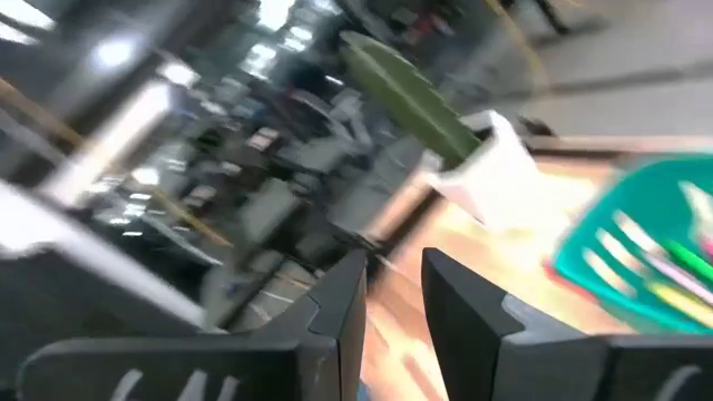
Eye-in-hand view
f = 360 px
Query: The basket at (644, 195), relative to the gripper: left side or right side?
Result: right
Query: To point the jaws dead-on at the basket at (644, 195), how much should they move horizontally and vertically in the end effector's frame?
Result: right by 11 inches and down by 3 inches
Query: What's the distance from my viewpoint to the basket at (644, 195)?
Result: 14 inches
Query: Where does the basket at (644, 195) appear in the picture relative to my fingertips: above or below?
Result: above
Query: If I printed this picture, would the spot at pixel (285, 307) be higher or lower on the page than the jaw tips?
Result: lower
